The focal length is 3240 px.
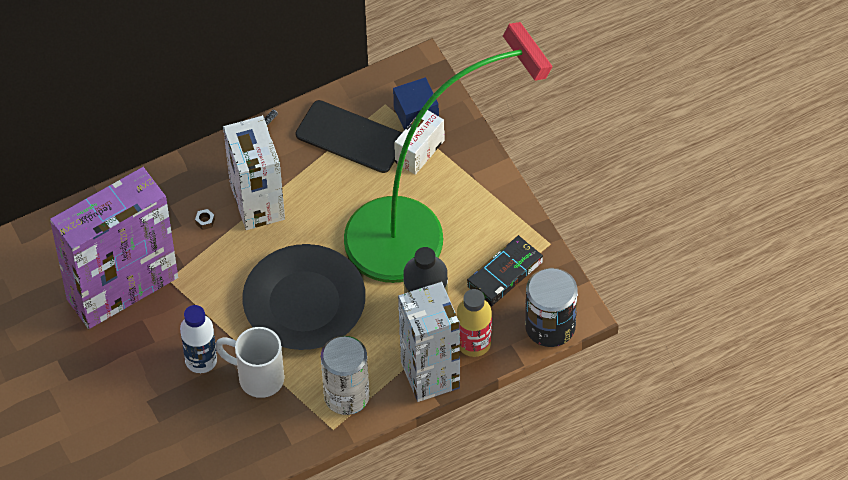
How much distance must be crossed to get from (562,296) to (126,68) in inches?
36.48

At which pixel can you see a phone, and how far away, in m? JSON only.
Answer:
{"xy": [349, 136], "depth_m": 4.923}

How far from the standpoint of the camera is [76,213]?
460.0cm

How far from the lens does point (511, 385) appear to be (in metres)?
5.710

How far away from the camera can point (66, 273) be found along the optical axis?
469.0 centimetres

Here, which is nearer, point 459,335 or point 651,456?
point 459,335

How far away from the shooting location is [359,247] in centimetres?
480.6

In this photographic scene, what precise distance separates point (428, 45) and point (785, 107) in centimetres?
119.6

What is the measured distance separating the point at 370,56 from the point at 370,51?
0.012m

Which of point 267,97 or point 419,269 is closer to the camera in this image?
point 419,269

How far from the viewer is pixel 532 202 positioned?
4.867m

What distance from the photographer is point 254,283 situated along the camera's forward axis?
4780 mm

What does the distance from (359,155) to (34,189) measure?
0.684m

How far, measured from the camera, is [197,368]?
4708 mm

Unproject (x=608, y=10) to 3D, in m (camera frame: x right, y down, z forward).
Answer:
(0.350, -0.435, 6.139)

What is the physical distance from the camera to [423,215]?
483.4 cm

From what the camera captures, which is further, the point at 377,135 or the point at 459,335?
the point at 377,135

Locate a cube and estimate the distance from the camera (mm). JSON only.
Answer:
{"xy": [413, 100], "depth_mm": 4902}

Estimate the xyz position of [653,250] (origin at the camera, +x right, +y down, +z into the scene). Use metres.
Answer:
(0.415, 0.019, 5.854)
